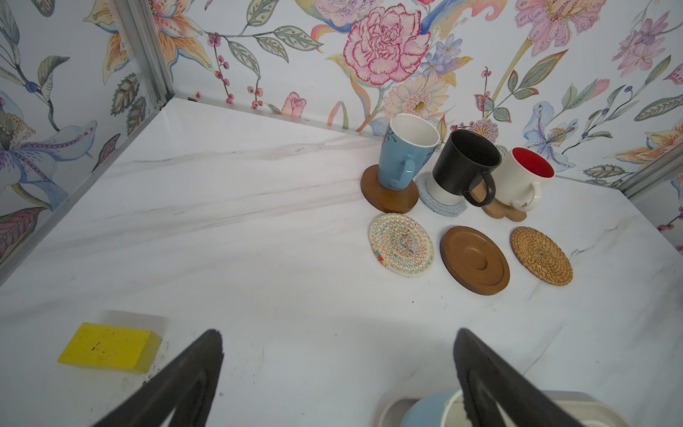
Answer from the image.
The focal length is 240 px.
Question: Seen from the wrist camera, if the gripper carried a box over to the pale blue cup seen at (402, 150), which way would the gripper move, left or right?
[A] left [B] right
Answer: B

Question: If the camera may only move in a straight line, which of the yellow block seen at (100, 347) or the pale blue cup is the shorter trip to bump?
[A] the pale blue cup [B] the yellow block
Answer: B

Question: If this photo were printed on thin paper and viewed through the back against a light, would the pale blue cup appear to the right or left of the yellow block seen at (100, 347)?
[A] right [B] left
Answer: B

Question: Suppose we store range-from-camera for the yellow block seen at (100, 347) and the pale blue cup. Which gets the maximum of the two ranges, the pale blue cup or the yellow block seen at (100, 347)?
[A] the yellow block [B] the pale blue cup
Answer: B

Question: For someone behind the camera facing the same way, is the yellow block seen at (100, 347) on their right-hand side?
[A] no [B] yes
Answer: A

